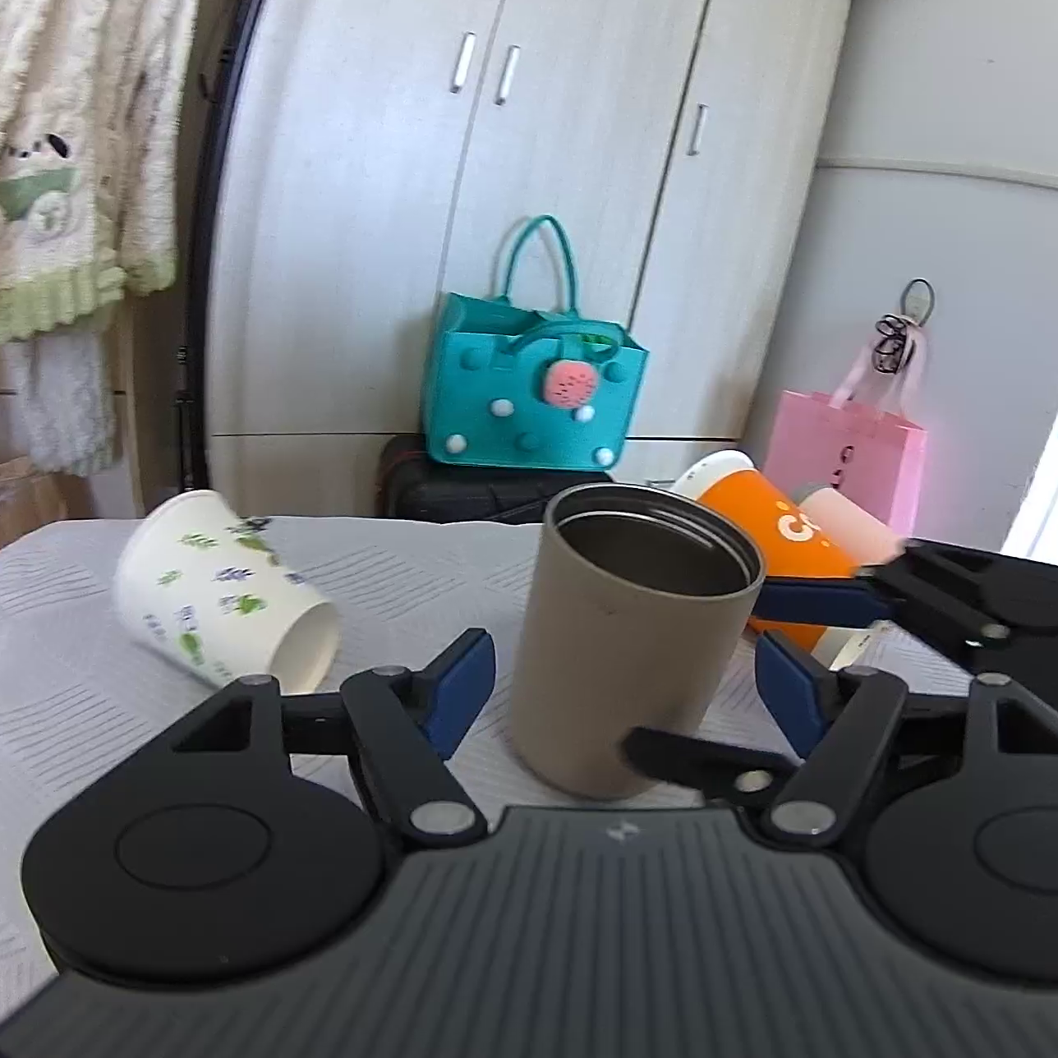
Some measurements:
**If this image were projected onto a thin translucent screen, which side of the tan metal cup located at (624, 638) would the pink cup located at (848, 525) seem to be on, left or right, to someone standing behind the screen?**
left

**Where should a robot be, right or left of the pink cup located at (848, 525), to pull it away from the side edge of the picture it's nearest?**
left

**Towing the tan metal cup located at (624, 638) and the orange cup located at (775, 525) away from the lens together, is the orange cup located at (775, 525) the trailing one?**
no

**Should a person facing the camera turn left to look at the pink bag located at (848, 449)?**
yes

